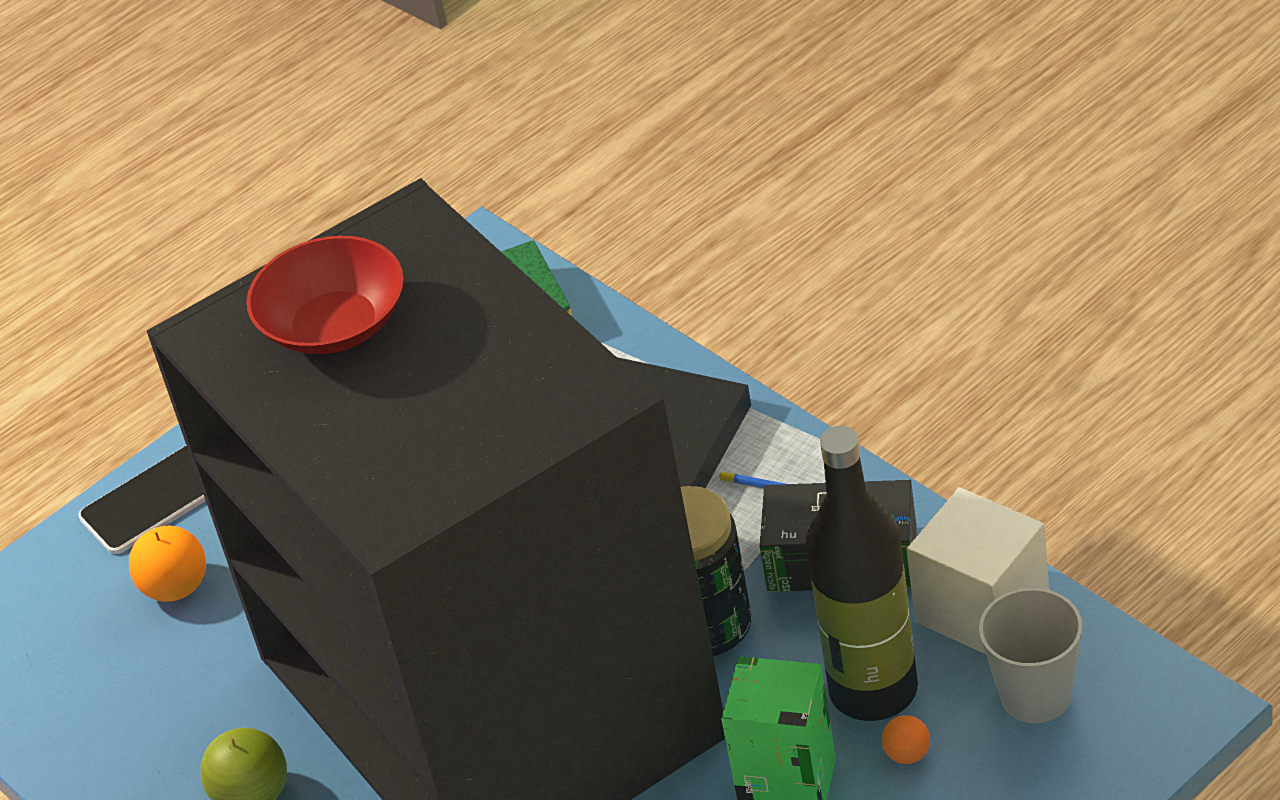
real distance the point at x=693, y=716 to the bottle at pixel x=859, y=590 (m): 0.19
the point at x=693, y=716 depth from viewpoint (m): 2.58
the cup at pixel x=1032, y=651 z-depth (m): 2.62
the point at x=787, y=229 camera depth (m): 3.98
